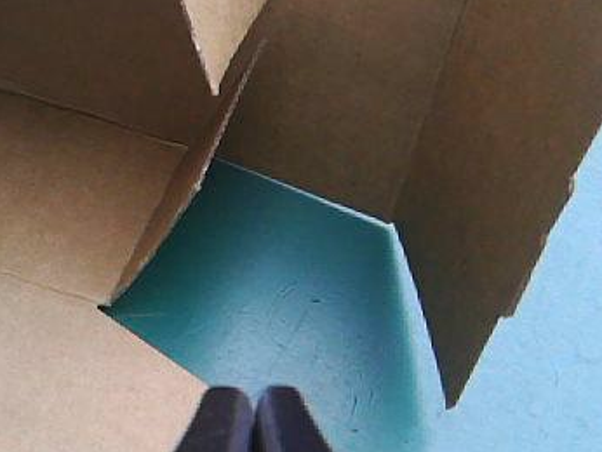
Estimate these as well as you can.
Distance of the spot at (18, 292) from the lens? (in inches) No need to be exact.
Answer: 13 in
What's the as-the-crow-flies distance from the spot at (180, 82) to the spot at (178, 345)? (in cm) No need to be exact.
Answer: 11 cm
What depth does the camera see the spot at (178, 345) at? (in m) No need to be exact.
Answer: 0.34 m
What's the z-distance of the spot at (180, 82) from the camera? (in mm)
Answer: 353 mm
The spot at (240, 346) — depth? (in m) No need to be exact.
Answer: 0.34 m
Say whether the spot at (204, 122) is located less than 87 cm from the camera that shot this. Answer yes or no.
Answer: yes
